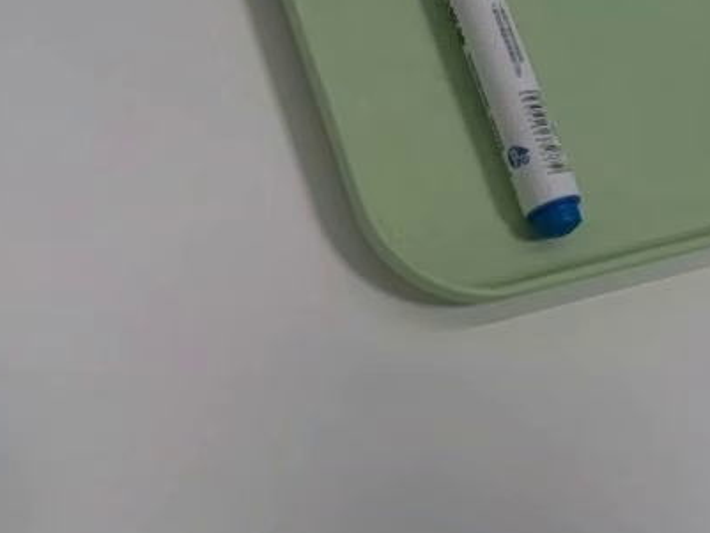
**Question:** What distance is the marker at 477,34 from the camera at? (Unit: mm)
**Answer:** 332 mm

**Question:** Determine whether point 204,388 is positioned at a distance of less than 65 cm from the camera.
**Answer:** Yes

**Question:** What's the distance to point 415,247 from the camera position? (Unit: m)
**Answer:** 0.317 m

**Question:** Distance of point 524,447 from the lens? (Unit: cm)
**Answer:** 30.8 cm

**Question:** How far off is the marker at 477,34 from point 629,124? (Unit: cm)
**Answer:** 5.7 cm

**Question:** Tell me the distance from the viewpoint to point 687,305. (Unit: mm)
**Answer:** 338 mm

